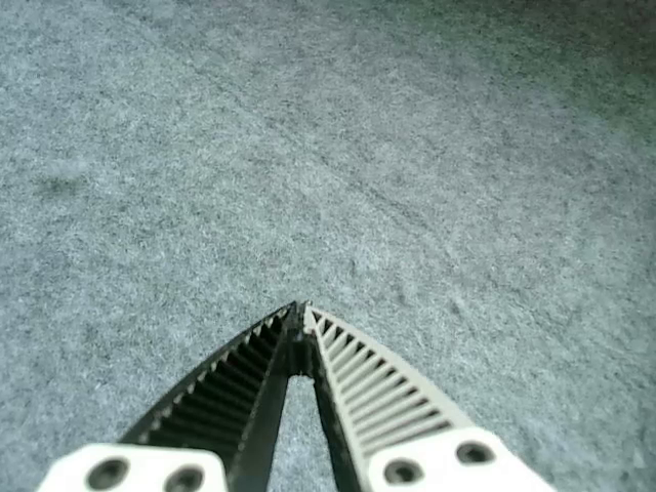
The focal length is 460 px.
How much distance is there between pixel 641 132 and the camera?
277 mm

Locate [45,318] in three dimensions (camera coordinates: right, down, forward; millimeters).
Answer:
(-119, 31, 196)

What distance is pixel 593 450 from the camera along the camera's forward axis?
187 mm

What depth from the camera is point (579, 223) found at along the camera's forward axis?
0.791 feet

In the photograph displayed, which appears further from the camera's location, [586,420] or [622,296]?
[622,296]

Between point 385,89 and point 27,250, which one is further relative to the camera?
point 385,89

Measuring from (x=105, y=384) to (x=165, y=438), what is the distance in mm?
124

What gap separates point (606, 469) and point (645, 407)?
3.5 centimetres

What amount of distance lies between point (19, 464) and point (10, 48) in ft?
0.760

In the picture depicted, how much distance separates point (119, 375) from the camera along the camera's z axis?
0.613 ft

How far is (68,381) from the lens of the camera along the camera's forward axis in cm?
18.4

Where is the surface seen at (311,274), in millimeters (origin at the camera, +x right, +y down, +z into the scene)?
(-8, 14, 215)

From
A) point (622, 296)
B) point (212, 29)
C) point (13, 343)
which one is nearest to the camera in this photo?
point (13, 343)

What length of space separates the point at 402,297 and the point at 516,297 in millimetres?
54

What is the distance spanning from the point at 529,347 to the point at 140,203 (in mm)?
193

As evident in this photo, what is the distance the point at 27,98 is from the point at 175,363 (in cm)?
17.4

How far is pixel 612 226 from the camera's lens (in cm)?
24.2

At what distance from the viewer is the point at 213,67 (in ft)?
0.901

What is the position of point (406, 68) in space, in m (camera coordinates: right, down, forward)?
(0.049, -0.109, 0.287)

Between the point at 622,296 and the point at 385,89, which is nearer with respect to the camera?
the point at 622,296

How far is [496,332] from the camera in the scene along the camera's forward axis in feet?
0.683

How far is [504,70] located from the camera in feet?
0.961

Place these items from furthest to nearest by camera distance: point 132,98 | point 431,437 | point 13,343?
point 132,98, point 13,343, point 431,437
